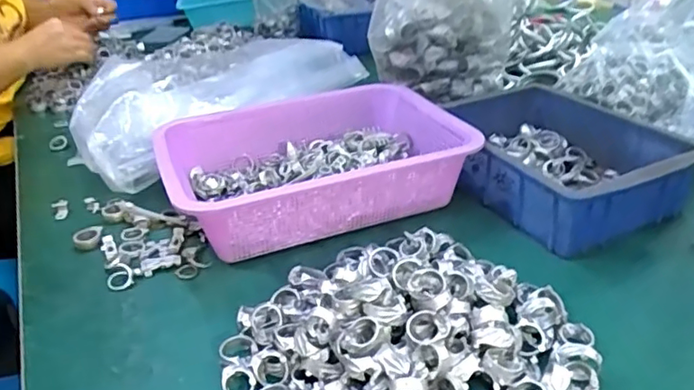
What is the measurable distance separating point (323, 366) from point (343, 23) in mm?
846

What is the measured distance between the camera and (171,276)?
1.726 feet

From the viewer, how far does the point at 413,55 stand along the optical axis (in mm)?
746

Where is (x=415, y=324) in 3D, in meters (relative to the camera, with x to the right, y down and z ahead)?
(0.047, 0.090, 0.403)

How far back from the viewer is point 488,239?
1.892 feet

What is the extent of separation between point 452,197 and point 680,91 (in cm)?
29.6

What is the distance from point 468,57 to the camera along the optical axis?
28.88 inches

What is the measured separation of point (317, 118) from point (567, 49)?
19.54 inches

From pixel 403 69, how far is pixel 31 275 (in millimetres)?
482

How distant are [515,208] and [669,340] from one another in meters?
0.184

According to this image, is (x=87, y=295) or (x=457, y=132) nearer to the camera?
(x=87, y=295)

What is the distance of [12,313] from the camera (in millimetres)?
1459

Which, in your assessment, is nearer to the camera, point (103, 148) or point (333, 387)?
point (333, 387)

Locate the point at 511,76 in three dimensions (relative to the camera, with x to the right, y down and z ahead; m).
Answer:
(0.269, -0.194, 0.938)

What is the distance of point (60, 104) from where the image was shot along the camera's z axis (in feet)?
2.992

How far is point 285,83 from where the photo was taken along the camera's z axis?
29.40 inches

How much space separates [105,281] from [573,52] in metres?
0.800

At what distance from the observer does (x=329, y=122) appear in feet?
2.325

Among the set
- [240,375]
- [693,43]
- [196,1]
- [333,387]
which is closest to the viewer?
[333,387]

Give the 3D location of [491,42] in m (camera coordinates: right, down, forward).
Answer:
(0.188, -0.198, 0.748)

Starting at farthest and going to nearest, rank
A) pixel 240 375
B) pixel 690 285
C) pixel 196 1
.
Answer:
pixel 196 1 > pixel 690 285 > pixel 240 375

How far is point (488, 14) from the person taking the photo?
73.5cm
